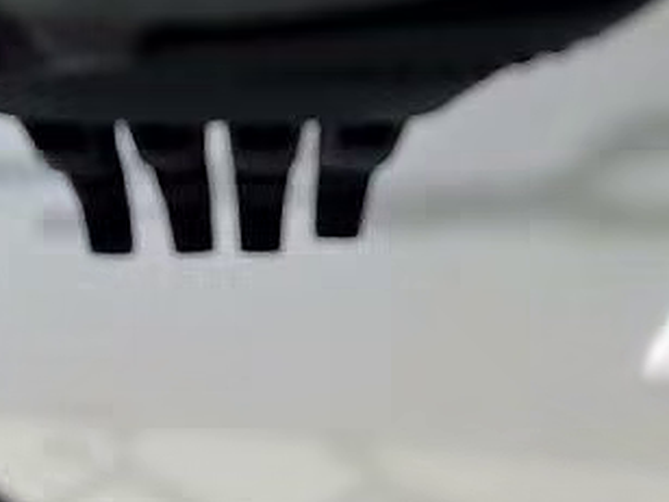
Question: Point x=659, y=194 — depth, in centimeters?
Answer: Roughly 52.9 centimeters

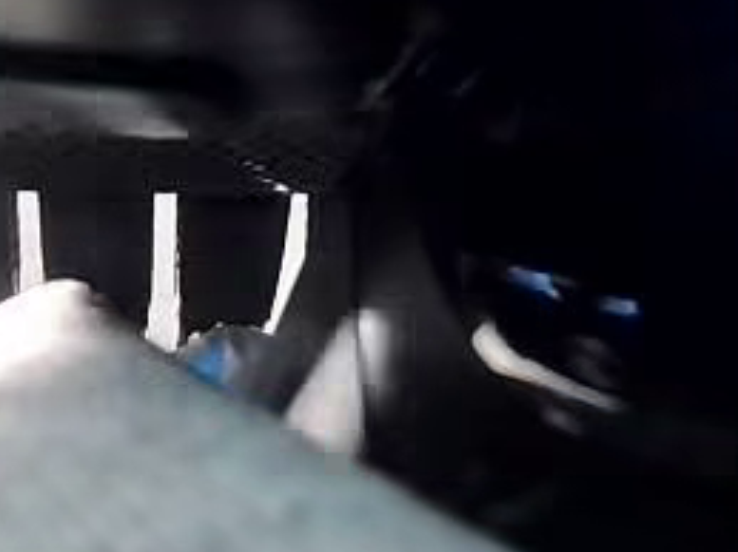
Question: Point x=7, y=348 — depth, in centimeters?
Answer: Roughly 7.9 centimeters

